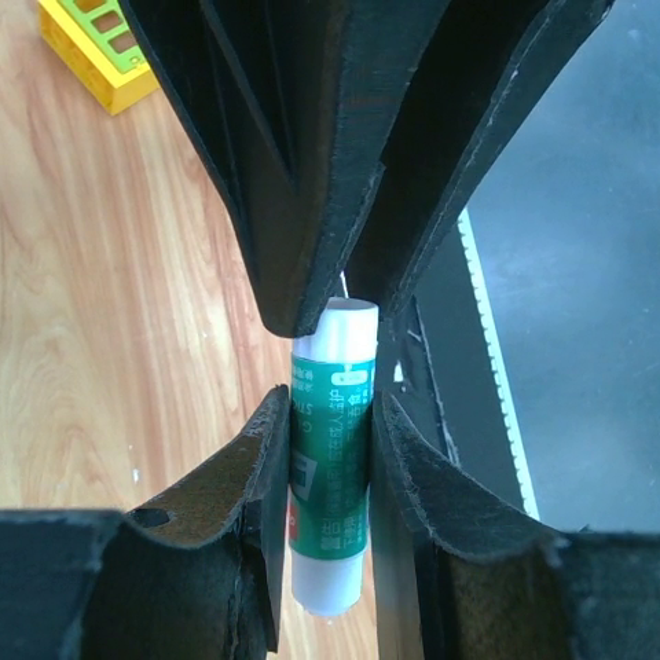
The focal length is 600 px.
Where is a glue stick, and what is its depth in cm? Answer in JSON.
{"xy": [333, 354], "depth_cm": 12.8}
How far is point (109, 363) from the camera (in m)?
0.34
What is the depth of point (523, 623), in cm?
3.8
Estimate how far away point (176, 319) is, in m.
0.36
